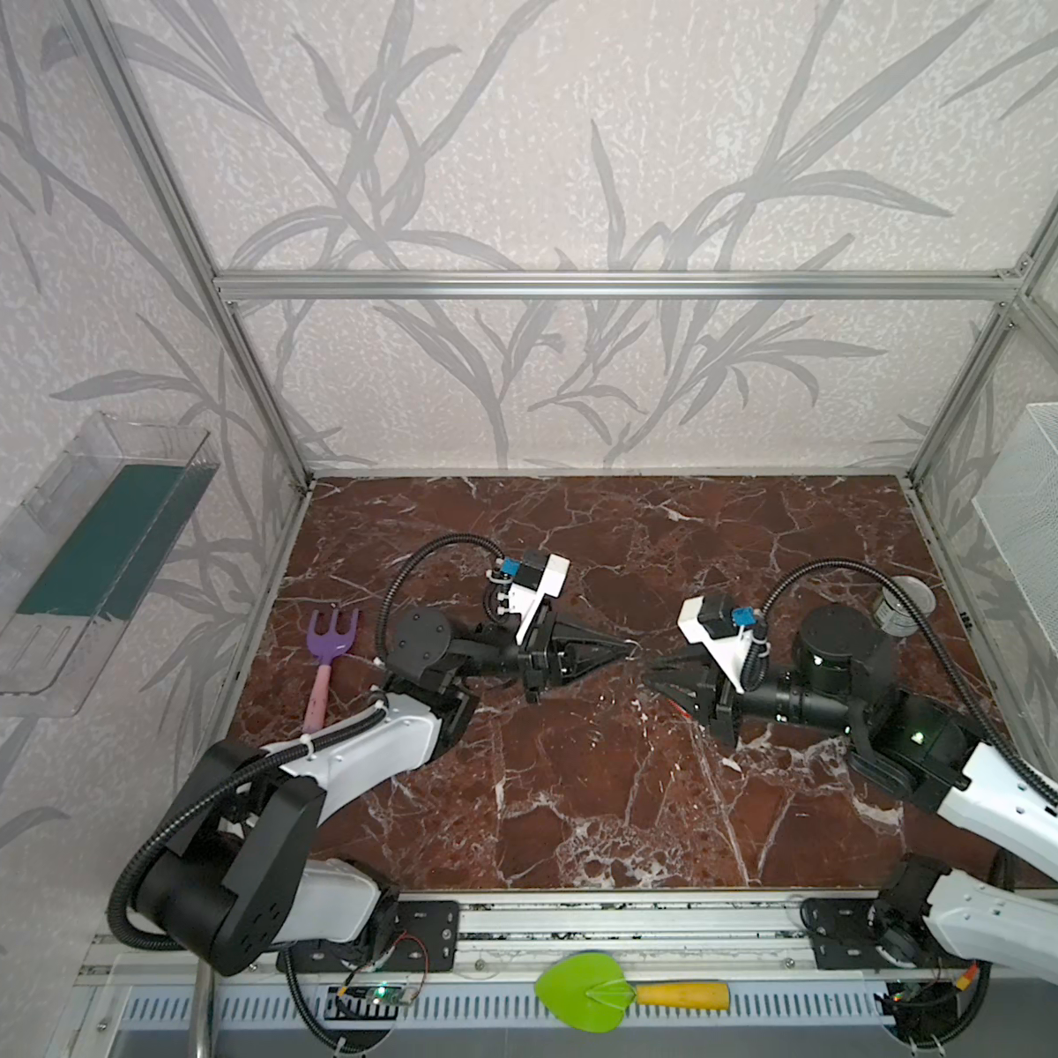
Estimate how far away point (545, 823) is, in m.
0.84
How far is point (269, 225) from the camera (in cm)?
91.0
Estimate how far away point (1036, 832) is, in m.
0.47
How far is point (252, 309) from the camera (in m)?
1.01
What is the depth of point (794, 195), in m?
0.89
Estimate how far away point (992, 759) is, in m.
0.50
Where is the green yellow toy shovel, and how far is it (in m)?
(591, 992), 0.701 m
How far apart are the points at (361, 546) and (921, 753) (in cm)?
90.9
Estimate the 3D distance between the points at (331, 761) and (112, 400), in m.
0.59
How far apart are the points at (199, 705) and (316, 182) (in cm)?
76.3
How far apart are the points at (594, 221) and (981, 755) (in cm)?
79.5
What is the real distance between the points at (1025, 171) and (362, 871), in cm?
117.5
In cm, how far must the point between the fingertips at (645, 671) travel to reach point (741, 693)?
11.0
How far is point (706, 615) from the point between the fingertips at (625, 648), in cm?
12.4
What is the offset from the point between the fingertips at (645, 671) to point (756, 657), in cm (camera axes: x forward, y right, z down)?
-9.6, 8.7, -3.3
